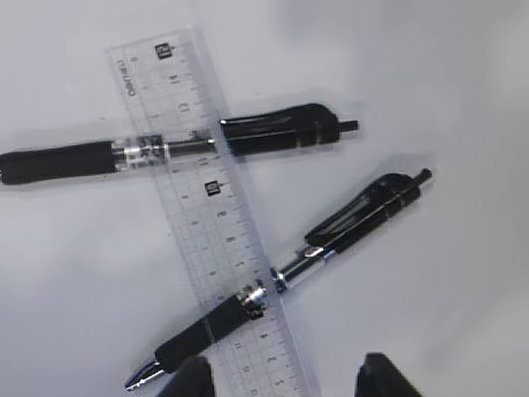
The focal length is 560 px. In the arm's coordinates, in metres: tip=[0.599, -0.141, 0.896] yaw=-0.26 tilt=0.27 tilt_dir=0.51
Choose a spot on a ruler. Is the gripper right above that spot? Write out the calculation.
Ruler: at (162, 82)
Going straight down, the gripper lands at: (226, 256)
Offset right in the picture ≈ -0.021 m
Offset up in the picture ≈ 0.065 m
Picture right, in the arm's axes = (cos(yaw), sin(yaw)) = (cos(-0.26), sin(-0.26)) = (0.966, -0.257)
Picture up, in the arm's axes = (-sin(yaw), cos(yaw)) = (0.257, 0.966)
Move = offset right × picture right + offset up × picture up = -0.021 × (0.966, -0.257) + 0.065 × (0.257, 0.966) = (-0.004, 0.068) m
Goal = tip + move = (0.599, -0.141) + (-0.004, 0.068) = (0.595, -0.073) m
Distance to move = √((-0.004)² + 0.068²) = 0.068 m
Lined up (within 0.02 m)? 0.068 ≥ 0.02, so no
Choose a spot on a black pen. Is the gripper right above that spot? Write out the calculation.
Black pen: at (392, 191)
Going straight down, the gripper lands at: (226, 256)
Offset right in the picture ≈ 0.066 m
Offset up in the picture ≈ 0.025 m
Picture right, in the arm's axes = (cos(yaw), sin(yaw)) = (cos(-0.26), sin(-0.26)) = (0.966, -0.257)
Picture up, in the arm's axes = (-sin(yaw), cos(yaw)) = (0.257, 0.966)
Move = offset right × picture right + offset up × picture up = 0.066 × (0.966, -0.257) + 0.025 × (0.257, 0.966) = (0.070, 0.007) m
Goal = tip + move = (0.599, -0.141) + (0.070, 0.007) = (0.669, -0.134) m
Distance to move = √(0.070² + 0.007²) = 0.070 m
Lined up (within 0.02 m)? 0.070 ≥ 0.02, so no
